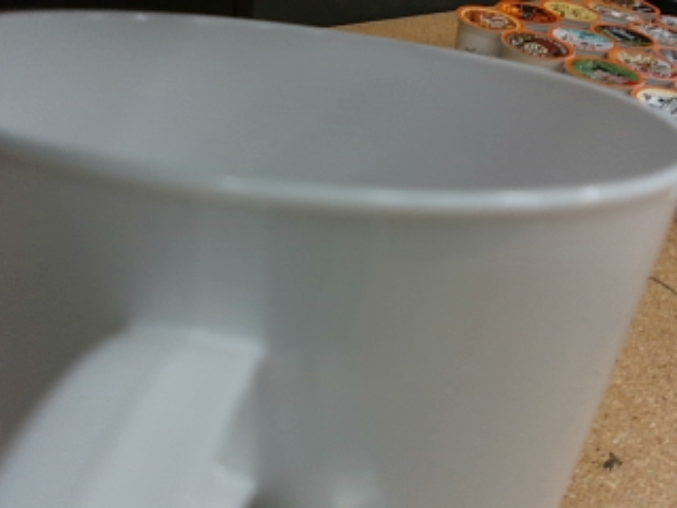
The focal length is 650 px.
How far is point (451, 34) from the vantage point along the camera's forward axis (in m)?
0.556

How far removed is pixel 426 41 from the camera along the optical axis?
1.752 feet

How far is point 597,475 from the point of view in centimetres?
21.8

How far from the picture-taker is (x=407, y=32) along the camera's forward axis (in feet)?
1.789

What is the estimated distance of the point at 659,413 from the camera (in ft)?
0.800

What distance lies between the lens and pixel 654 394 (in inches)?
9.94

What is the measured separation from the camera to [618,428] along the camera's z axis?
0.237 m

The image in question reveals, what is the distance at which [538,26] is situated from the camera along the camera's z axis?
47.5cm

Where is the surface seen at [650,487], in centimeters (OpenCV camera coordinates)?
(10.0, 7.7, 21.5)

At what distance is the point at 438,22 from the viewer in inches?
22.81
